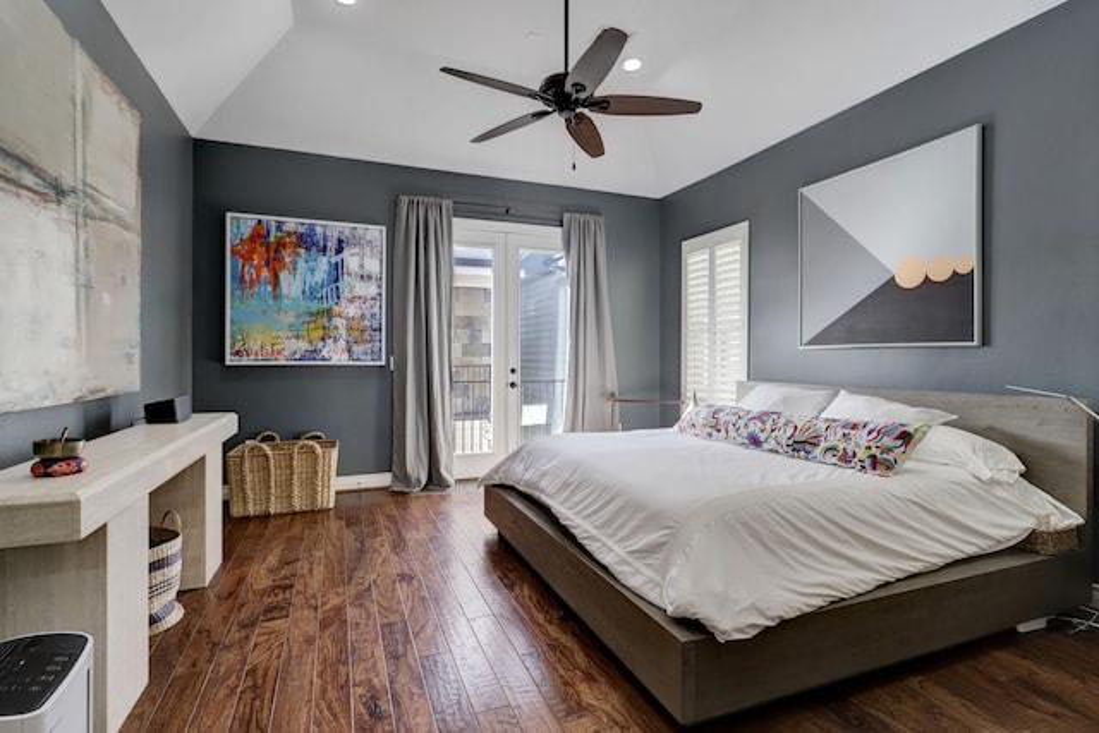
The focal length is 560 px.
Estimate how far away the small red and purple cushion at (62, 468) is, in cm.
159.2
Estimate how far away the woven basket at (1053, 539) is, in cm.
234.8
